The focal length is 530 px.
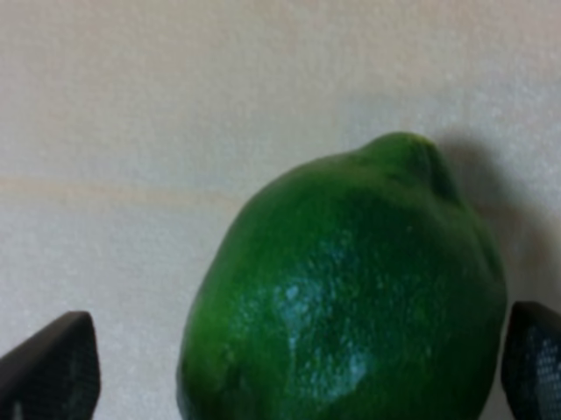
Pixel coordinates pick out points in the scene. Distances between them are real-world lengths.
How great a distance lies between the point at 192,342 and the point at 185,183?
0.209ft

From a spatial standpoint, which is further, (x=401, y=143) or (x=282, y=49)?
(x=282, y=49)

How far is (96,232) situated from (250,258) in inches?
3.57

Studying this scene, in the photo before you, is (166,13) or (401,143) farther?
(166,13)

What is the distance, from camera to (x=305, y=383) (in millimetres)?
89

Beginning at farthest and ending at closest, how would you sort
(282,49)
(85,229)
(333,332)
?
(85,229)
(282,49)
(333,332)

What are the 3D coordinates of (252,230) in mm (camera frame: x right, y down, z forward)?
(-6, 4, 98)

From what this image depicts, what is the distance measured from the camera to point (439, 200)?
10.5cm

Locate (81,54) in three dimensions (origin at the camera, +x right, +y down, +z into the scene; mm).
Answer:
(-58, -45, 154)

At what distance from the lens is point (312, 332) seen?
0.09 metres

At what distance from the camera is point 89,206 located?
16.7cm

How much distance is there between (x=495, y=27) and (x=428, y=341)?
0.249 ft

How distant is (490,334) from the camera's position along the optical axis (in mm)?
99

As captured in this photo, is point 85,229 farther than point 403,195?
Yes

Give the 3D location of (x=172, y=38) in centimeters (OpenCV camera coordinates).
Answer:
(-3.0, -4.7, 14.5)

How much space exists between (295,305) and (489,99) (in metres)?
0.07

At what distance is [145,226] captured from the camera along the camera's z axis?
164 millimetres

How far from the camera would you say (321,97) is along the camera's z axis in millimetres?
138

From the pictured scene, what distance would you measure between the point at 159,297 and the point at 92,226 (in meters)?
0.03

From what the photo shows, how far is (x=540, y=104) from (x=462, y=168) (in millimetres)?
22

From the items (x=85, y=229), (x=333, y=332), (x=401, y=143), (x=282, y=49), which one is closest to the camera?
(x=333, y=332)

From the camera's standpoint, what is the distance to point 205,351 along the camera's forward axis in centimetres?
9.8

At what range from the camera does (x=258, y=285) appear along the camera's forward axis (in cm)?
9.3
